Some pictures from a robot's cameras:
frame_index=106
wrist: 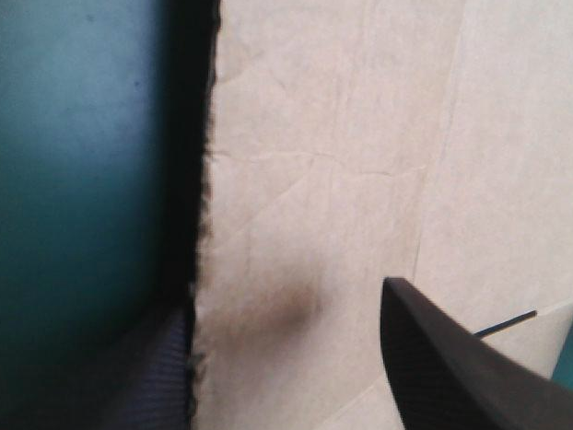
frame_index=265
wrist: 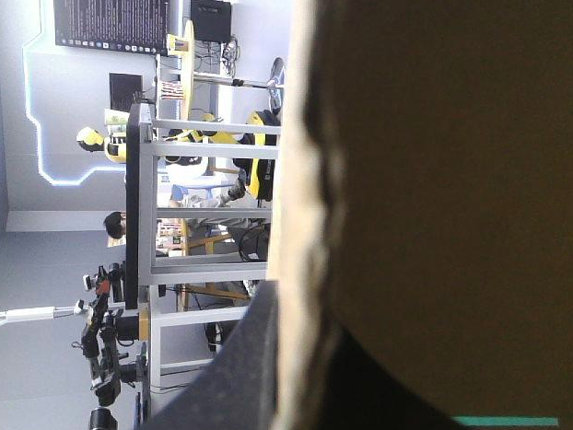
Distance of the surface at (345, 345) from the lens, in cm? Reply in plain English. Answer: 8.5cm.
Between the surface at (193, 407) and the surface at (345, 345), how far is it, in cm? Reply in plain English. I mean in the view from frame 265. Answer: Close to 3.0cm.
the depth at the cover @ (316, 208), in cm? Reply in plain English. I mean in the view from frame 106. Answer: Approximately 12.9cm.
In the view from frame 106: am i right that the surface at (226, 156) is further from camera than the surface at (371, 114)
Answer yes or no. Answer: no
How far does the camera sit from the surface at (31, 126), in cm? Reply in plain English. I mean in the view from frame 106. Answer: 8.4cm or so.
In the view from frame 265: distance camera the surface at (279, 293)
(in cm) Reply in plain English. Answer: I'd say 10.8cm.
